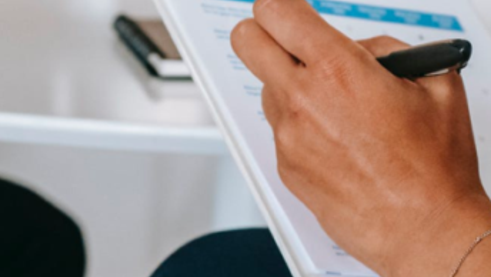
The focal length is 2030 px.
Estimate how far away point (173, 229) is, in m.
2.359
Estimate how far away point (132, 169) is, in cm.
235.1
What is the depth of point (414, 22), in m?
1.286
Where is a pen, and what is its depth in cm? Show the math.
Position in the image: (428, 59)
Edge pixels: (381, 64), (471, 50)
Size in the image = √((471 − 381)² + (64 − 50)²) = 91 px
Physical size ≈ 4.9 cm
Depth = focal length × physical size ÷ size in the image = 2030 × 4.9 ÷ 91 = 109.3 cm
